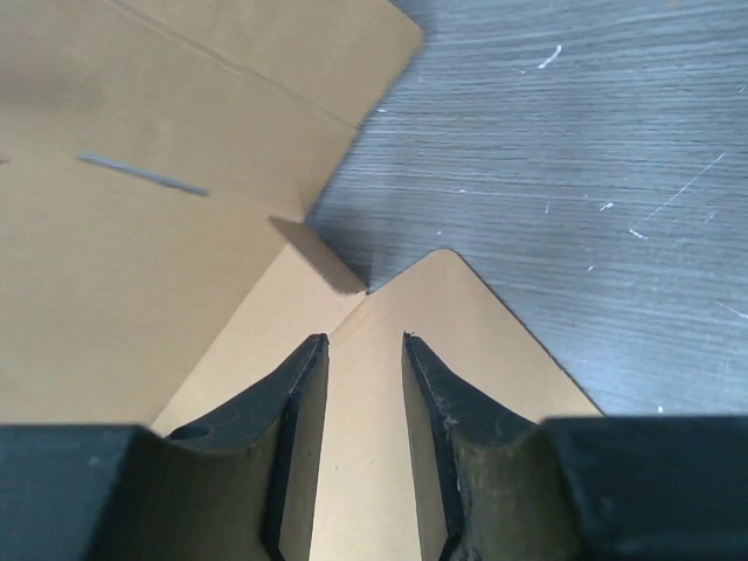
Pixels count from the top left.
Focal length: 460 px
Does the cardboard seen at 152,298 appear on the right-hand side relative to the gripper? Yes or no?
no
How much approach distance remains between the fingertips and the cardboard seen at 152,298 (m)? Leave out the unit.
0.093
